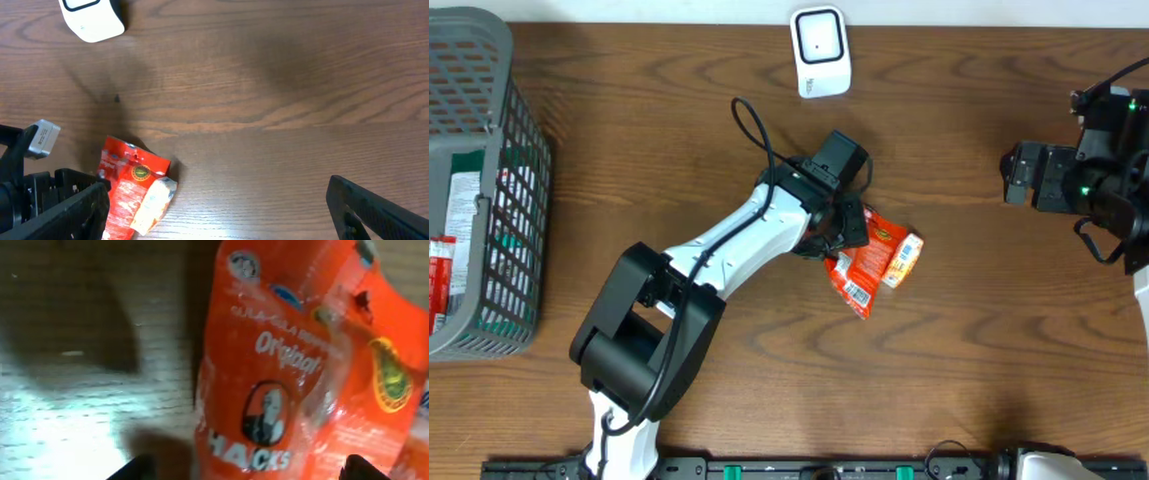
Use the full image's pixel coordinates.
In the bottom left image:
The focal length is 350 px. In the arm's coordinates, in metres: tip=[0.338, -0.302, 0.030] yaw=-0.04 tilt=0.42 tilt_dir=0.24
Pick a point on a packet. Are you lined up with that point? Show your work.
Packet: at (287, 372)
Where the gripper would land: (241, 474)
Gap right in the image ~ 0.014 m
Gap up in the image ~ 0.028 m
Image right, in the arm's axes = (cos(yaw), sin(yaw)) = (cos(-0.04), sin(-0.04)) = (0.999, -0.040)
Image up, in the arm's axes = (-sin(yaw), cos(yaw)) = (0.040, 0.999)
Move = gap right * image right + gap up * image up = 0.014 * (0.999, -0.040) + 0.028 * (0.040, 0.999) = (0.015, 0.027) m
Goal = tip + move = (0.338, -0.302) + (0.015, 0.027) = (0.353, -0.275) m
Length of the move = sqrt(0.015**2 + 0.027**2) = 0.031 m
Lined up (within 0.02 m)? 0.031 >= 0.02, so no
